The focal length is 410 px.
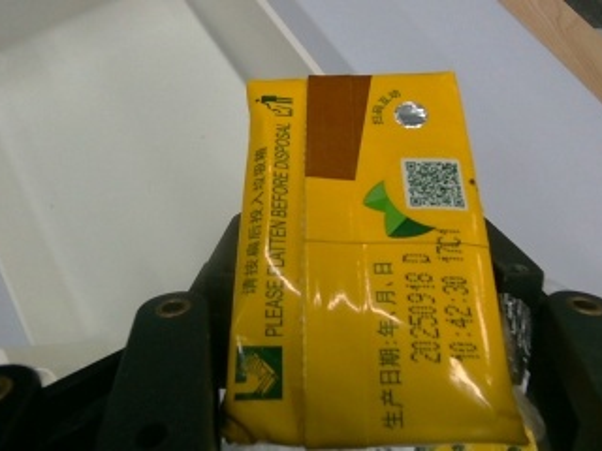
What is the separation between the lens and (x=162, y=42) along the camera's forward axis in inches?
12.87

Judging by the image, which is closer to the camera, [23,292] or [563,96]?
[23,292]

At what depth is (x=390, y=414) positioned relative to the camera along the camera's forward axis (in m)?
0.063

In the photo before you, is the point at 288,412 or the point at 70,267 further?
the point at 70,267

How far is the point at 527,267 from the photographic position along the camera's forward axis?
0.241 feet

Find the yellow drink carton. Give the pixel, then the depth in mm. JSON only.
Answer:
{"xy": [371, 273], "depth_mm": 72}

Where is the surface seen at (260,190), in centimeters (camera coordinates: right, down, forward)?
(-0.8, -0.7, 8.3)

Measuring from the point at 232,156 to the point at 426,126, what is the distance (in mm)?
219

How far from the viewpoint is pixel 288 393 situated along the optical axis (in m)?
0.066

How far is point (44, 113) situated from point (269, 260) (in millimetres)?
311

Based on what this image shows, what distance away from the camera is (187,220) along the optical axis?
27.4 cm

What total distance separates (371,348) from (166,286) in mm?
217

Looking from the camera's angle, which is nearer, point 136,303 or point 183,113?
point 136,303

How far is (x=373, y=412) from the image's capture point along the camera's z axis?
0.063 metres

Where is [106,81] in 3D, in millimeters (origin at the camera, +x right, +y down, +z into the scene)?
(-146, -108, 318)

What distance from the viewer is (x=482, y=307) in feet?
0.222

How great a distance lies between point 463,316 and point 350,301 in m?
0.019

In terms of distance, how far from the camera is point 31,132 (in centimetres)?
30.8
